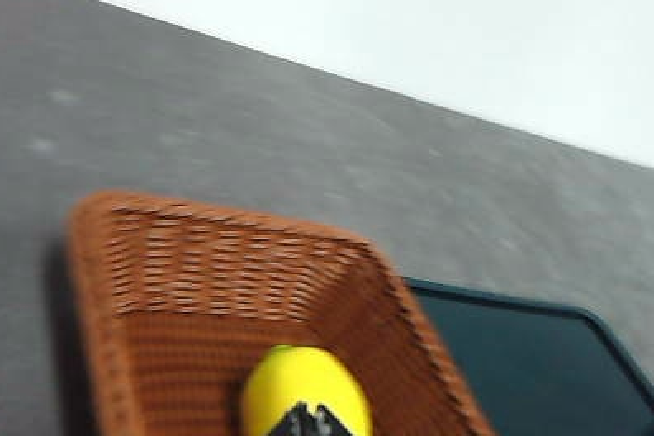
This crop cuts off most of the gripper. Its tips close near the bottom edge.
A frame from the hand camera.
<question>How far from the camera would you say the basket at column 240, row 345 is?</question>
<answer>approx. 16.6 inches</answer>
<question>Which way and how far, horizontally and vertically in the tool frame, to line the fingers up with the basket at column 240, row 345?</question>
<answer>left: 1.5 inches, down: 4.4 inches</answer>
